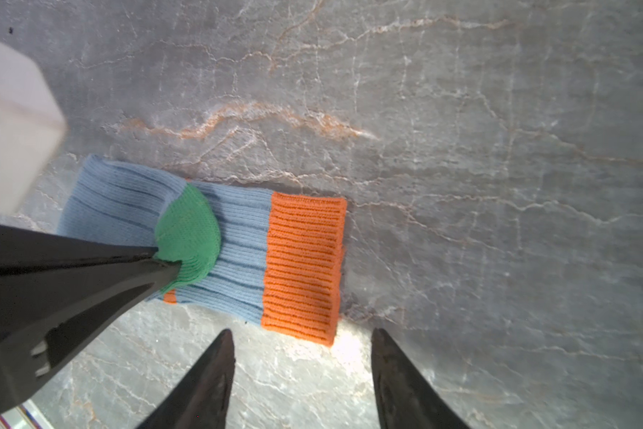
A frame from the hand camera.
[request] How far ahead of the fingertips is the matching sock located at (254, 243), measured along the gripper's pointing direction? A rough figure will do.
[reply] The matching sock located at (254, 243): 0.05 m.
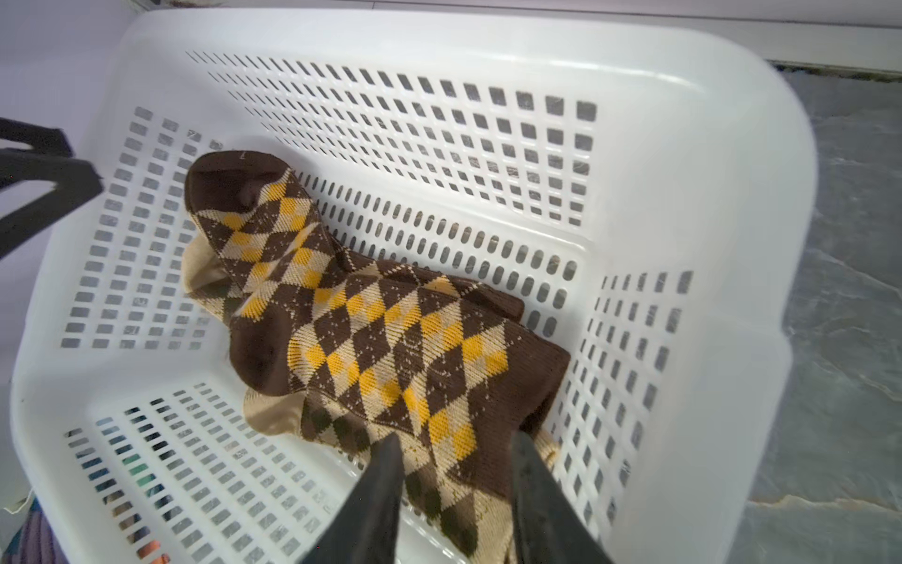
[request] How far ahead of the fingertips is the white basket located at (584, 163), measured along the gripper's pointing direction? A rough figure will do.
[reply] The white basket located at (584, 163): 0.06 m.
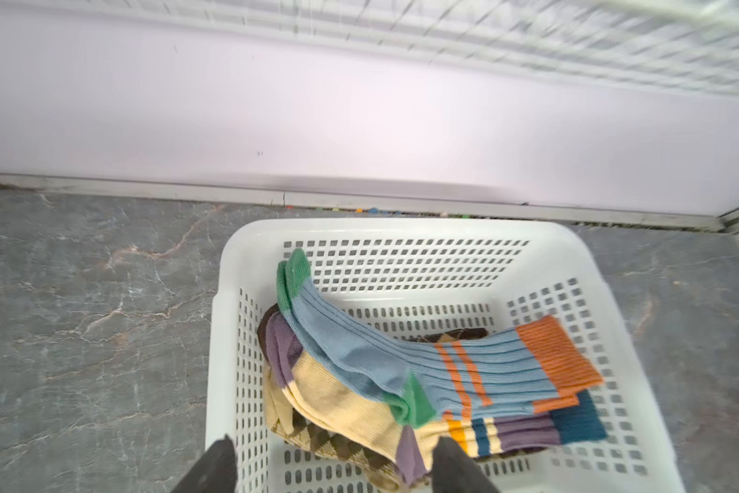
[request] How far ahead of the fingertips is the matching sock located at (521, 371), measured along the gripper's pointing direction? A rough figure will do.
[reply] The matching sock located at (521, 371): 0.17 m.
